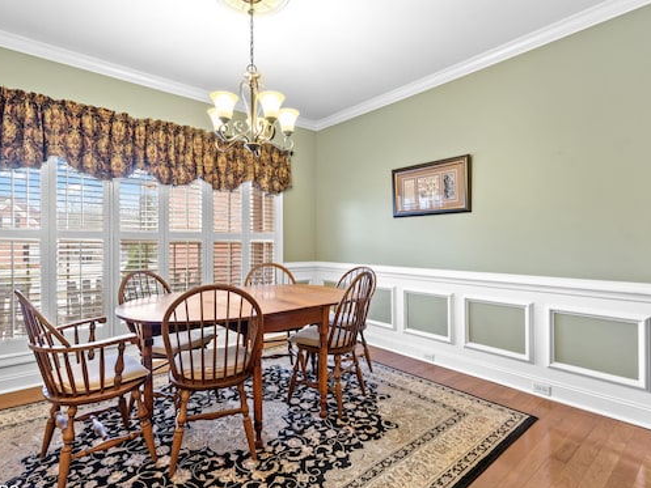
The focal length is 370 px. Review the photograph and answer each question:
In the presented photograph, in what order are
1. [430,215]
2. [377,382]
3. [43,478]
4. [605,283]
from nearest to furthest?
[43,478]
[605,283]
[377,382]
[430,215]

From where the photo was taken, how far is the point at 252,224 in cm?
433

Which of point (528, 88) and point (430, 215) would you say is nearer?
point (528, 88)

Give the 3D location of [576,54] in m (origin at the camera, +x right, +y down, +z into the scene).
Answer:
(1.79, -1.36, 2.64)

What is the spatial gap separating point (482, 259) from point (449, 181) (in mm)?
779

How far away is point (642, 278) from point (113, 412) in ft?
11.7

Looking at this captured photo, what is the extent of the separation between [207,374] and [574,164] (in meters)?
2.81

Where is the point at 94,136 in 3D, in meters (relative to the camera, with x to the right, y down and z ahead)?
(-2.00, -0.93, 3.15)

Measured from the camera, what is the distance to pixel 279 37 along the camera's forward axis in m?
2.82

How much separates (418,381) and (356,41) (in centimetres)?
280

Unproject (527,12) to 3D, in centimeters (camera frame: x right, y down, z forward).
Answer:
(140, -161, 255)

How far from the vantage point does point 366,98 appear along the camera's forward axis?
409 cm

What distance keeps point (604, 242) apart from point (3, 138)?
4.40 meters

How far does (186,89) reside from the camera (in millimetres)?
3710

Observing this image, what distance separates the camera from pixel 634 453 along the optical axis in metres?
2.09

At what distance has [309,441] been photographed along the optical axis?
2.16 metres

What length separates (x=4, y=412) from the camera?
250 centimetres

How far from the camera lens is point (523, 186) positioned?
2954 millimetres

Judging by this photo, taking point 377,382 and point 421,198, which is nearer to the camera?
point 377,382

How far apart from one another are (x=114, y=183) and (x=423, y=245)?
2.98m

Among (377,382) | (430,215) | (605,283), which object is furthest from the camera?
(430,215)

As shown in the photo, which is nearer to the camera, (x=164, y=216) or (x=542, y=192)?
(x=542, y=192)

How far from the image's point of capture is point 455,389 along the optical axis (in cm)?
293
